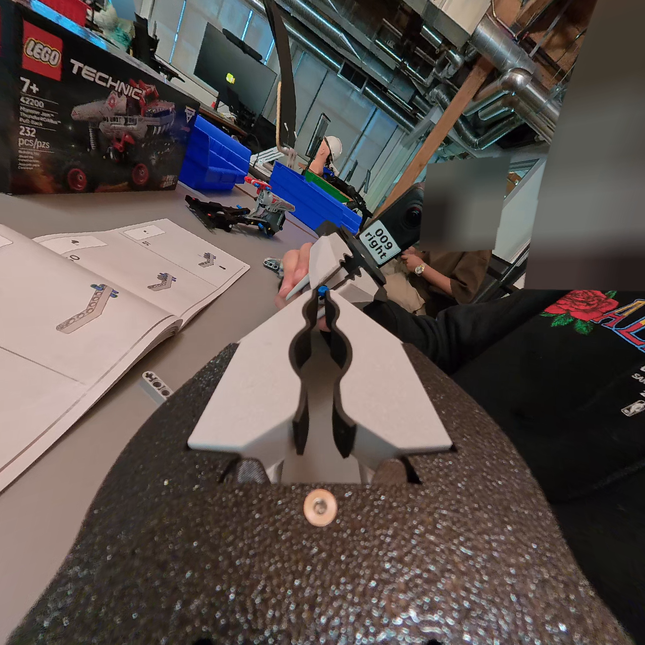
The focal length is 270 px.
Camera-to-point at [609, 588] range in cm? Answer in a sentence.
Answer: That's 16.4 centimetres.
Of the point at [396, 334] and the point at [20, 273], which has the smaller depth? Answer in a sentence.
Answer: The point at [20, 273] is the nearer one.
How far back from the lens is the point at [518, 33] in cm? Tell me briefly.
Answer: 274.0 centimetres from the camera.
distance from camera to the point at [639, 475] in cm? Tell me briefly.
Answer: Approximately 18.0 centimetres.
Estimate the distance between the camera and the point at [627, 356]. Report lengths in cm. Answer in a sentence.
Answer: I'd say 22.8 centimetres.
